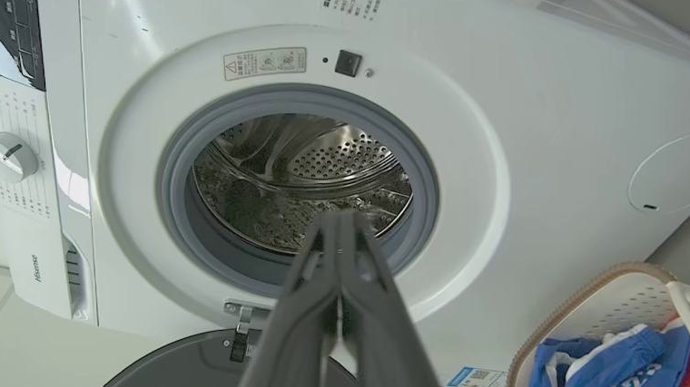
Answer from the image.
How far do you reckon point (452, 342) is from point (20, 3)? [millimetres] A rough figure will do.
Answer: 678
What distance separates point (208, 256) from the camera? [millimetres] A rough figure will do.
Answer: 602
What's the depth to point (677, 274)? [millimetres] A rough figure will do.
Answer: 571
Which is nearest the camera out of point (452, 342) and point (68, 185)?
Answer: point (68, 185)
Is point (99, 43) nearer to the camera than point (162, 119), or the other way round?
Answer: point (99, 43)
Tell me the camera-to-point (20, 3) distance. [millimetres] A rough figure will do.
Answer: 382
